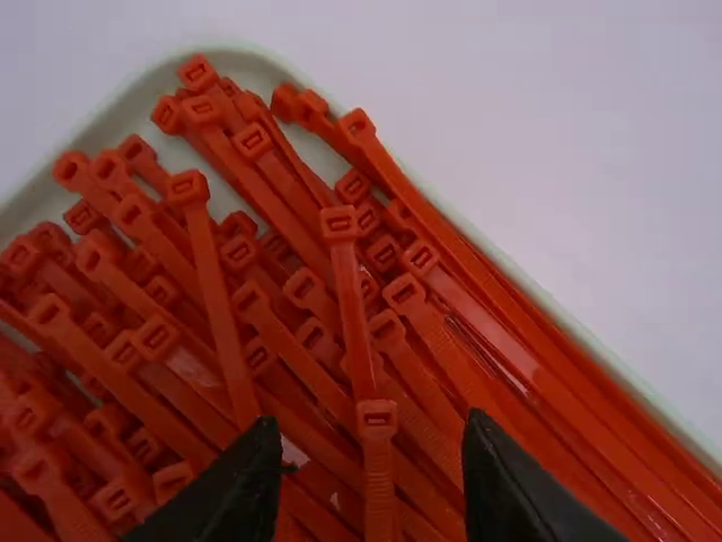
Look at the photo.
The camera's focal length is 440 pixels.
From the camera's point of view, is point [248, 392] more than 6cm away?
Yes
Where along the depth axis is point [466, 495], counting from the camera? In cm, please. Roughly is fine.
9cm
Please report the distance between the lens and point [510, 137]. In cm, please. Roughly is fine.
14cm
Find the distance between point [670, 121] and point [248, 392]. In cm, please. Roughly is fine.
15cm
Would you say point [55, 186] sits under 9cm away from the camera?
No
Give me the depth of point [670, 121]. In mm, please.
141mm
